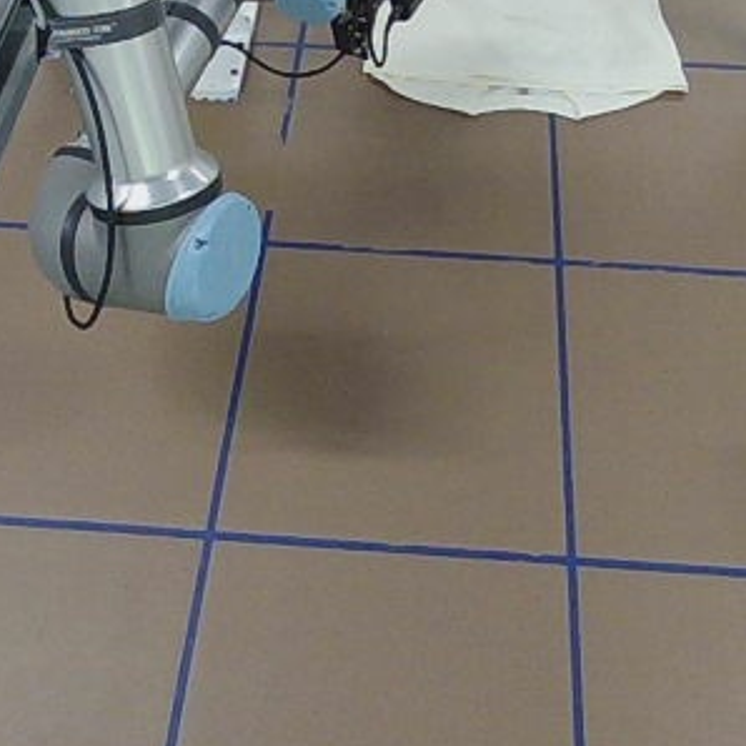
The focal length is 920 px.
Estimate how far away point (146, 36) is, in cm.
71.5
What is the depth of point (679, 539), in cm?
102.2
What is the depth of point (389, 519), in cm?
103.3
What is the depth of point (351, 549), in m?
1.01
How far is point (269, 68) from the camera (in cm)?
144.4
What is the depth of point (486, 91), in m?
1.41
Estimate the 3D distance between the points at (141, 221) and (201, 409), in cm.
40.6
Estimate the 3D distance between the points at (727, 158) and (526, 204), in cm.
31.1
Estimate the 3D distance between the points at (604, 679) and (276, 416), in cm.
45.9
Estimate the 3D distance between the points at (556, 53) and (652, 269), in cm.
42.0
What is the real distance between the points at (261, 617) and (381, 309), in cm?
40.4
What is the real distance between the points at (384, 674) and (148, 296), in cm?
45.9
